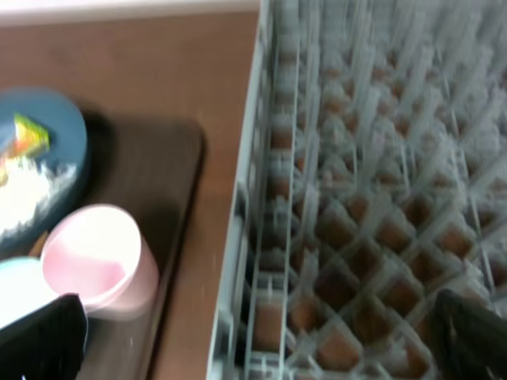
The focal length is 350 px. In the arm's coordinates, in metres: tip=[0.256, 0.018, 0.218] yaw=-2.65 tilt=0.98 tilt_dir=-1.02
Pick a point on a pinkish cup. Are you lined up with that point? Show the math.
Pinkish cup: pixel (98, 262)
Where the gripper would land if lowered vertically: (275, 378)
Error right in the picture ≈ -0.146 m
Error up in the picture ≈ 0.085 m
Picture right, in the arm's axes = (cos(yaw), sin(yaw)) = (cos(-2.65), sin(-2.65)) = (-0.882, -0.472)
Picture up, in the arm's axes = (-sin(yaw), cos(yaw)) = (0.472, -0.882)
Move = error right · picture right + error up · picture up = -0.146 · (-0.882, -0.472) + 0.085 · (0.472, -0.882) = (0.169, -0.006) m
New position = tip + move = (0.256, 0.018) + (0.169, -0.006) = (0.425, 0.012) m
Length of the move = √(0.169² + (-0.006)²) = 0.169 m
Lined up (within 0.02 m)? 0.169 ≥ 0.02, so no
